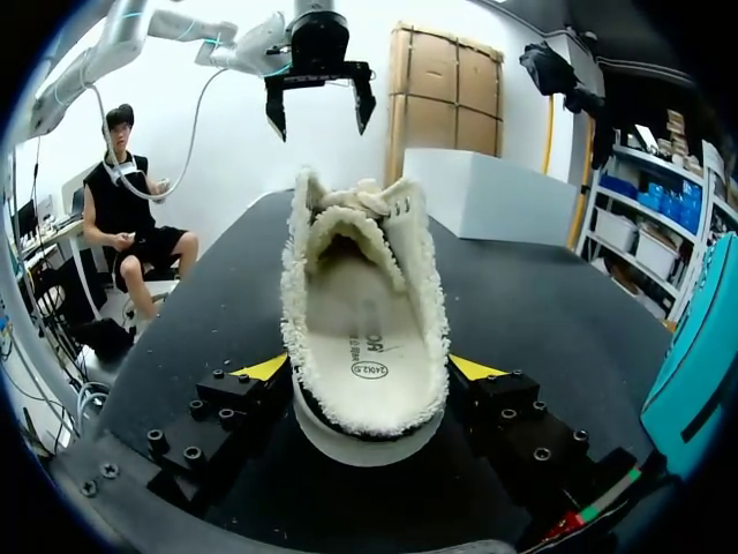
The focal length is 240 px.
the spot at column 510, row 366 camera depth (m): 0.141
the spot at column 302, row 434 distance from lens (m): 0.097
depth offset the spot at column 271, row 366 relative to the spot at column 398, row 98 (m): -1.070
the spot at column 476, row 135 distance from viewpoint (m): 1.312
